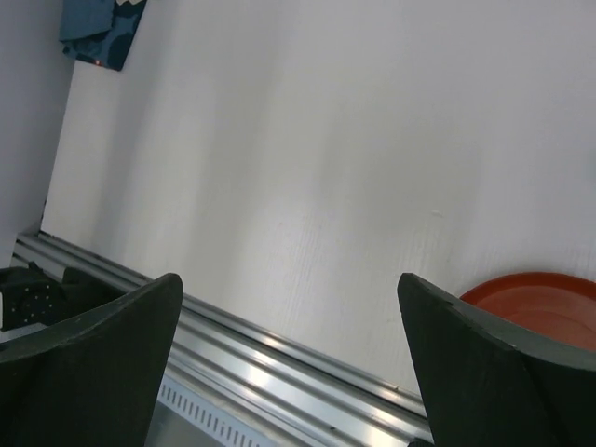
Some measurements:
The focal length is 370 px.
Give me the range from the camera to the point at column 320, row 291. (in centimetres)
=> The depth is 40.3 centimetres.
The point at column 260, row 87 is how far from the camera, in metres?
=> I'd estimate 0.462 metres.
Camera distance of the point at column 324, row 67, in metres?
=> Its depth is about 0.418 metres.
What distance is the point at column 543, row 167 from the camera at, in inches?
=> Close to 12.2 inches.
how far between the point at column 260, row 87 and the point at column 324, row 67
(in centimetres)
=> They're about 9.0 centimetres apart.
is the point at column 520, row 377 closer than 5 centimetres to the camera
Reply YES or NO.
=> NO
